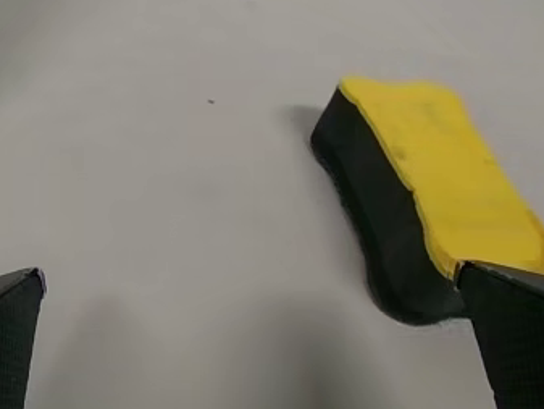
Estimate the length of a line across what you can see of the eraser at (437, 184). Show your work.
Actual size ≈ 3.6 cm
Opposite edges: (352, 221), (496, 160)
Size in pixels = √((496 - 352)² + (221 - 160)²) = 156 px
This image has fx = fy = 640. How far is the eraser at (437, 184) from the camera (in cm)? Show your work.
Depth = focal length × actual size / size in pixels = 640 × 3.6 / 156 = 14.8 cm
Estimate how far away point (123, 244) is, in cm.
13.8
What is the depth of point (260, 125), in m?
0.176
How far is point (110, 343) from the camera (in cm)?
12.1
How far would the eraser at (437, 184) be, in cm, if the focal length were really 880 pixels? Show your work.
Depth = focal length × actual size / size in pixels = 880 × 3.6 / 156 = 20.3 cm
